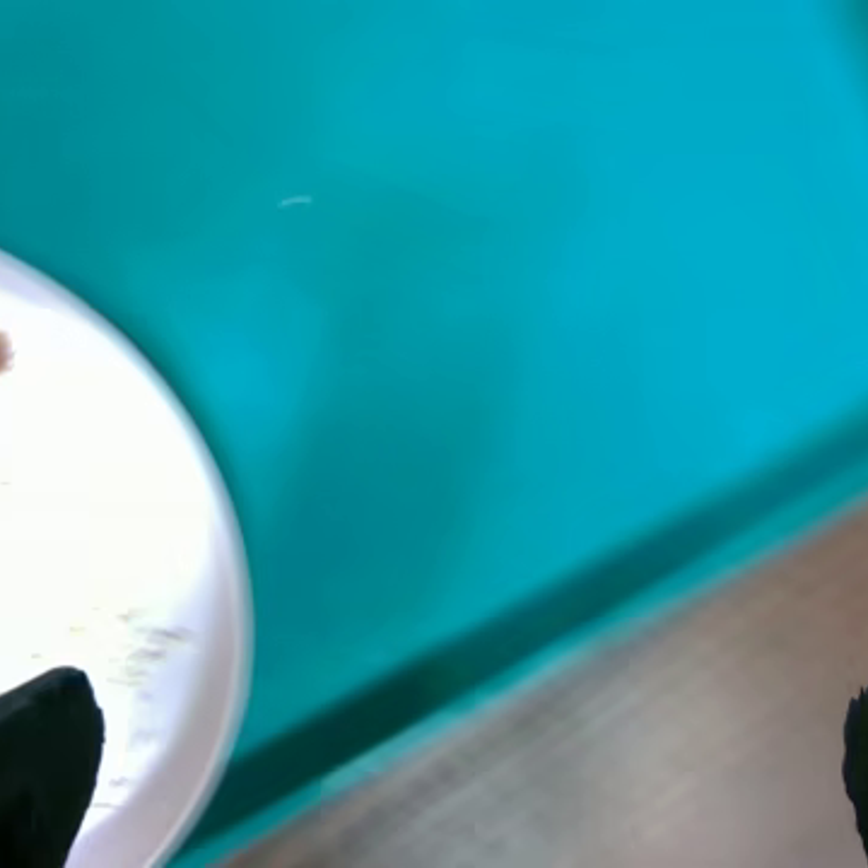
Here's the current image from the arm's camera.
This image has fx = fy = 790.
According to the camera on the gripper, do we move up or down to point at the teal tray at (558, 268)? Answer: Up
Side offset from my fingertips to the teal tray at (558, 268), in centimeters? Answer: 2.2 cm right
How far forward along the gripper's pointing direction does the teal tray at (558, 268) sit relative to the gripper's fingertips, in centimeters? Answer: 13.4 cm
